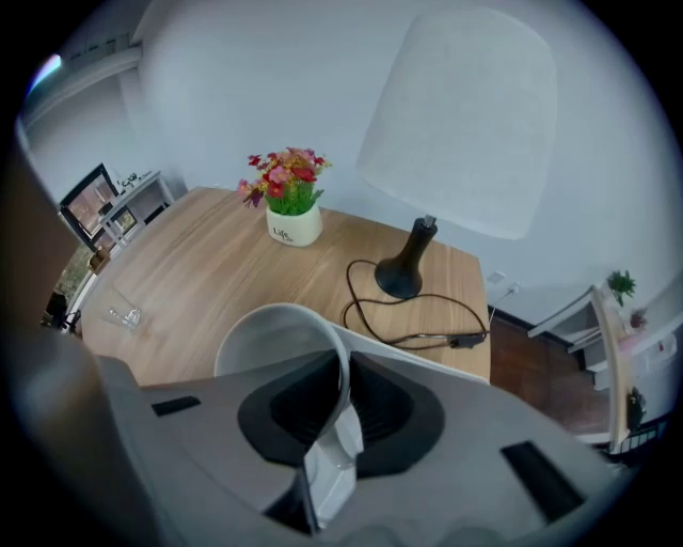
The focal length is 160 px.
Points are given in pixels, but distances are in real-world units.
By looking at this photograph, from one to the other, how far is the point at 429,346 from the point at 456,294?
0.137 m

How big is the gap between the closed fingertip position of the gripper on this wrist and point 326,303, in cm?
16.1

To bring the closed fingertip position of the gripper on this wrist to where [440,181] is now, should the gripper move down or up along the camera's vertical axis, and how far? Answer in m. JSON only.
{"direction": "up", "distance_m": 0.110}

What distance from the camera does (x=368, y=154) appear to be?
121mm

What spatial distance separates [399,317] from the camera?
0.260 m

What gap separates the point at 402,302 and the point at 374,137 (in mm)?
252

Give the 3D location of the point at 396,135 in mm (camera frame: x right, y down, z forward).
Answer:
(39, -98, 93)

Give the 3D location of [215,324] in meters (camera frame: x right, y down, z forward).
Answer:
(-0.223, 0.094, 0.230)

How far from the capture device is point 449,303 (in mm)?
279

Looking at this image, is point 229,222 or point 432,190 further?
point 229,222

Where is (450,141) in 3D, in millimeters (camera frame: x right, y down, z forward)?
(66, -78, 71)

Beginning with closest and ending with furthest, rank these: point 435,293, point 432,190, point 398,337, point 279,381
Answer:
point 279,381
point 432,190
point 398,337
point 435,293

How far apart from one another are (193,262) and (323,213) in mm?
361

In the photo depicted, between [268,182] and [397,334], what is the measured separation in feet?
1.052

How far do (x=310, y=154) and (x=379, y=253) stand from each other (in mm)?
232

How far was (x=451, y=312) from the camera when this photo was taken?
268 mm

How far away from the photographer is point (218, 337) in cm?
21.8

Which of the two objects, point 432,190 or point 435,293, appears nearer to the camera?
point 432,190

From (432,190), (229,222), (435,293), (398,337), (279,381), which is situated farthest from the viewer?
(229,222)

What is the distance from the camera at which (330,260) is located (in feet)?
1.067

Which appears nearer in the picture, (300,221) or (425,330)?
(425,330)

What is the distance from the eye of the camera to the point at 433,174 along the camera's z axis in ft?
0.282

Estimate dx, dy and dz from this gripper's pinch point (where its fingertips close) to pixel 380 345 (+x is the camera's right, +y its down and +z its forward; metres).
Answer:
(0.046, 0.025, 0.050)

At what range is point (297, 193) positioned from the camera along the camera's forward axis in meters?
0.264

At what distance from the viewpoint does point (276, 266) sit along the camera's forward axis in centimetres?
31.0

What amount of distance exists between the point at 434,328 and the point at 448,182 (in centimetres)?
24.7

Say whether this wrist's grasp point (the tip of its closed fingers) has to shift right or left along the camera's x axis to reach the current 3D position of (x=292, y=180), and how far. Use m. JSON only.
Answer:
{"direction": "left", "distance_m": 0.073}
